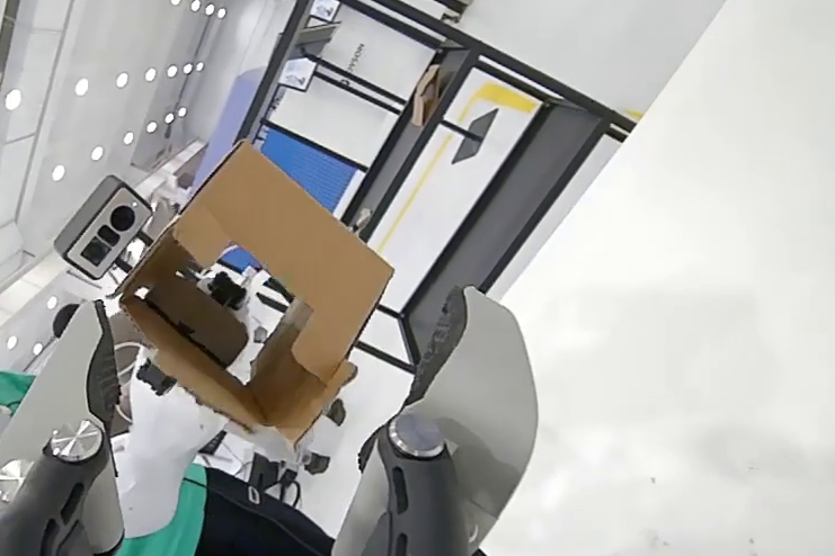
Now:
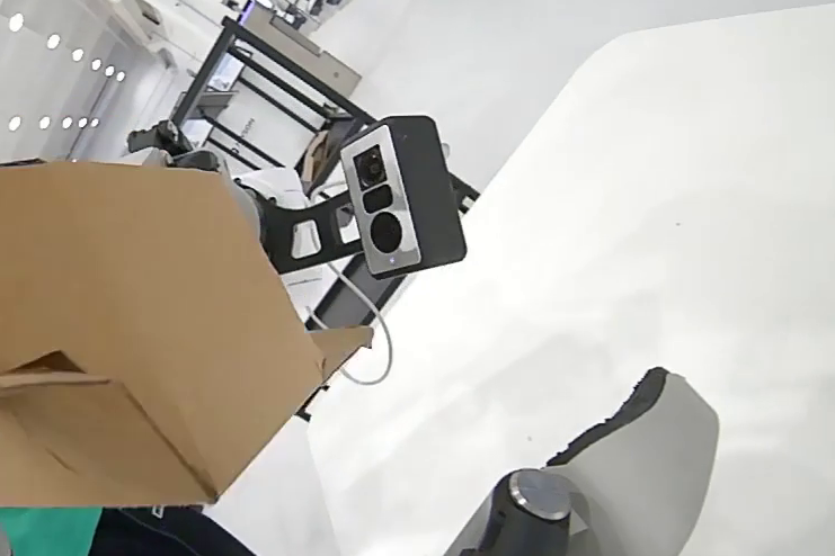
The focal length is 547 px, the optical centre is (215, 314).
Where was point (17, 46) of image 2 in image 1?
[116, 1]
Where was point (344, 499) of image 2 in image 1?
hidden
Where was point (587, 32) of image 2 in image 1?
out of view
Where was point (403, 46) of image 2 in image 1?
out of view
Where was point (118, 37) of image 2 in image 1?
out of view
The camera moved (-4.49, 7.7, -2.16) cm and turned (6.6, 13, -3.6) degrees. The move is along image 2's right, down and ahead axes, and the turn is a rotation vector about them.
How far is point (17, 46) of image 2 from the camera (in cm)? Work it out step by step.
In image 1: (116, 1)
Lens distortion: too large to triangulate
Depth ≈ 552.0 cm
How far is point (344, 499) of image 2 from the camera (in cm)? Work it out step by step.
In image 1: hidden, so can't triangulate
Depth ≈ 58.8 cm
